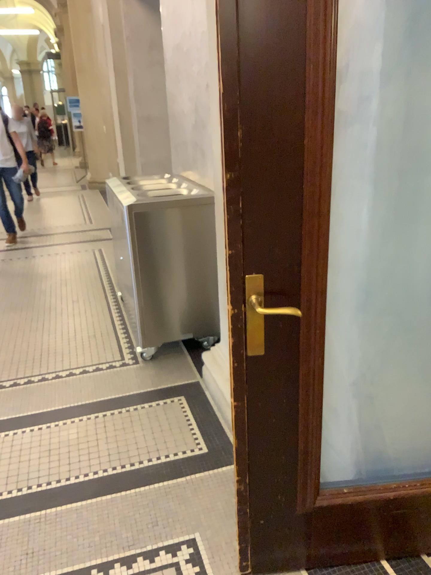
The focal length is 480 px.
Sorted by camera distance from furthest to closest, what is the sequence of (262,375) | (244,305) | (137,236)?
1. (137,236)
2. (262,375)
3. (244,305)

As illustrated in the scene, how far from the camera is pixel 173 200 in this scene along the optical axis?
9.02 ft

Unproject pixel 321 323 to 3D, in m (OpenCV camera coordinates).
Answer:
(0.29, 0.10, 1.33)

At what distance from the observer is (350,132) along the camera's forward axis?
1.51m

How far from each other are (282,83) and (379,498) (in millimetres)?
1280

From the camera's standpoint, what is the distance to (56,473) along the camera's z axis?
84.1 inches

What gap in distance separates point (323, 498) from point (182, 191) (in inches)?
77.5

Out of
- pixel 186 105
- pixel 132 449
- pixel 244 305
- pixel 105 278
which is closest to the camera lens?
pixel 244 305

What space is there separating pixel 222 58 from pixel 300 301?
24.7 inches

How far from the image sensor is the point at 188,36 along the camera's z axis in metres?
2.99

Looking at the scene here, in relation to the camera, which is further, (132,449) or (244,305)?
(132,449)

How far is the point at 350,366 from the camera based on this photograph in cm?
170

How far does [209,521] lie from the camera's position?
1.86 m

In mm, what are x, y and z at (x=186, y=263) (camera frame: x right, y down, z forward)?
(-182, -139, 2912)

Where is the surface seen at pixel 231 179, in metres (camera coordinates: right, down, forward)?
(0.04, -0.26, 1.17)

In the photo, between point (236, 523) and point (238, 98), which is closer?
point (238, 98)

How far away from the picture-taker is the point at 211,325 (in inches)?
115

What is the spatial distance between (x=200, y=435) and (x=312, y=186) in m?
1.55

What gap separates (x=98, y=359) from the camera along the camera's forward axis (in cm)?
309

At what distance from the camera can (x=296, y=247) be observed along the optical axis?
4.10 feet

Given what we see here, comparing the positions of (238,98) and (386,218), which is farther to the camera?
(386,218)

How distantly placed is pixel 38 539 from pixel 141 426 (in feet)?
2.38

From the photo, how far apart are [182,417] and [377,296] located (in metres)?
1.33
